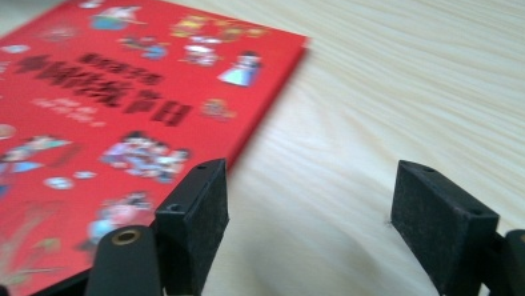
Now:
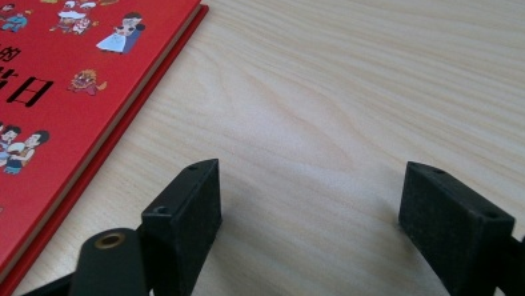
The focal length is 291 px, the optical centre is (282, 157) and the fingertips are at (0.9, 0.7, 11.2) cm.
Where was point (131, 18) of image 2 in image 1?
[249, 55]
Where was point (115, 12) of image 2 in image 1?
[235, 49]
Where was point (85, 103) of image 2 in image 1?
[218, 127]
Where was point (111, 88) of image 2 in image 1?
[236, 116]
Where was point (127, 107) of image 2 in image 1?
[247, 134]
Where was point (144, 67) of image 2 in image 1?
[263, 101]
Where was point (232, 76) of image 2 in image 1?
[334, 116]
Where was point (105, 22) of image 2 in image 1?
[228, 57]
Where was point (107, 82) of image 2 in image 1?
[233, 110]
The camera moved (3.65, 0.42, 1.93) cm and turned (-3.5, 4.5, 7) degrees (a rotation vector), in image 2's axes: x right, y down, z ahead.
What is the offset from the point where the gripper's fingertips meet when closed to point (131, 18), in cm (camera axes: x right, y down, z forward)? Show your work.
Match in image 1: (249, 55)
Lens distortion: small
Corrected for the turn = (249, 55) rotated by (3.5, -4.5, -7) degrees = (211, 39)
Disparity in x = 211 − 131 = 80 px
Pixels from centre = 211 − 282 = -71 px
Depth = (focal length × move right − pixels from centre × move ahead) ÷ disparity = (291 × 3.65 − (-71) × 1.93) ÷ 80 = (1062.15 − (-137.03)) ÷ 80 = 1199.18 ÷ 80 = 15.0 cm
Right of the camera ≈ -7.9 cm
Down from the camera ≈ -7.3 cm
From the fingertips = (right, down, depth) − fingertips = (-7.9, -7.3, 15.0) − (0.9, 0.7, 11.2) = (-8.8, -8.0, 3.8) cm
Would closing now pinch that exact spot? no
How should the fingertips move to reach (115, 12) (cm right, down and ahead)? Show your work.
Match in image 1: (235, 49)
Lens distortion: small
Corrected for the turn = (235, 49) rotated by (3.5, -4.5, -7) degrees = (195, 34)
Disparity in x = 195 − 115 = 80 px
Pixels from centre = 195 − 282 = -87 px
Depth = (focal length × move right − pixels from centre × move ahead) ÷ disparity = (291 × 3.65 − (-87) × 1.93) ÷ 80 = (1062.15 − (-167.91)) ÷ 80 = 1230.06 ÷ 80 = 15.4 cm
Right of the camera = (x − centre x) × depth ÷ focal length = (115 − 282) × 15.4 ÷ 291 = -8.8 cm
Down from the camera = (y − centre y) × depth ÷ focal length = (12 − 157) × 15.4 ÷ 291 = -7.7 cm
From the fingertips = (right, down, depth) − fingertips = (-8.8, -7.7, 15.4) − (0.9, 0.7, 11.2) = (-9.7, -8.4, 4.2) cm
Would closing now pinch that exact spot? no
